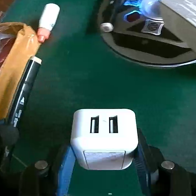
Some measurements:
z offset the surface at <125, 194> from the surface at <89, 159>:
3.9 cm
the white two-port USB charger at <103, 136> camera range:
9.3 cm
farther of the surface at <104, 148> and the surface at <142, 5>:
the surface at <142, 5>
Distance (the surface at <72, 83>, the white two-port USB charger at <103, 136>):
13.0 cm
estimated 3D distance, the surface at <89, 159> to the surface at <125, 194>:
7.3 cm
the surface at <138, 141> depth estimate:
9.9 cm
the surface at <138, 141> → the surface at <158, 164> length:
2.0 cm
est. distance the surface at <142, 5> to the surface at <104, 148>:
20.5 cm
